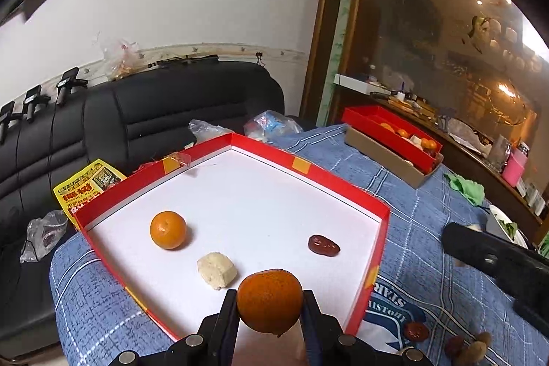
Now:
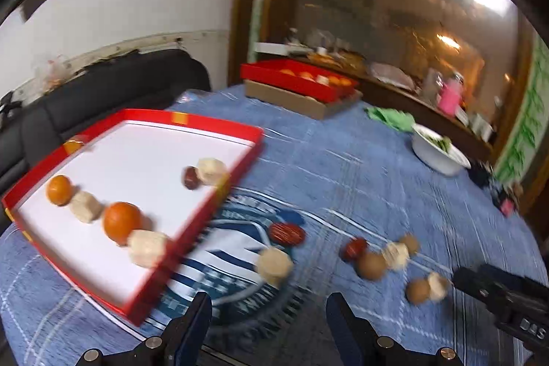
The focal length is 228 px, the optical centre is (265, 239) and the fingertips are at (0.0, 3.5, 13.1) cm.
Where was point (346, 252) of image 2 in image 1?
[449, 347]
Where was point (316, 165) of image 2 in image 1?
[425, 251]
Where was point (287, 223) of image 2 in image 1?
[415, 320]
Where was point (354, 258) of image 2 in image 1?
[456, 355]
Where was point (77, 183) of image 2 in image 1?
[189, 222]
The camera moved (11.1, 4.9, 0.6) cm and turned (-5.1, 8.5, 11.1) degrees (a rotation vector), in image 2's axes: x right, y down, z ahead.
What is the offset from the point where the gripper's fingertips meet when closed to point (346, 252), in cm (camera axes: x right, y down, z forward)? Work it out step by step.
In image 1: (449, 347)
Lens distortion: too large to triangulate
Depth ~ 17.6 cm
Right of the camera ~ 6.6 cm
Down from the camera ~ 1.0 cm
Offset = (right, down, depth) - fingertips = (6.6, 1.0, 17.6) - (0.0, 3.5, 13.1) = (6.6, -2.5, 4.5) cm
Between the fingers? no
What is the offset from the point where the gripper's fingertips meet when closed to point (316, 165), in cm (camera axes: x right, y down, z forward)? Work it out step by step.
In image 1: (425, 251)
Lens distortion: too large to triangulate
Depth ~ 27.8 cm
Right of the camera ~ 6.6 cm
Down from the camera ~ -9.6 cm
Offset = (right, down, depth) - fingertips = (6.6, -9.6, 27.8) - (0.0, 3.5, 13.1) = (6.6, -13.1, 14.7) cm
Between the fingers? no
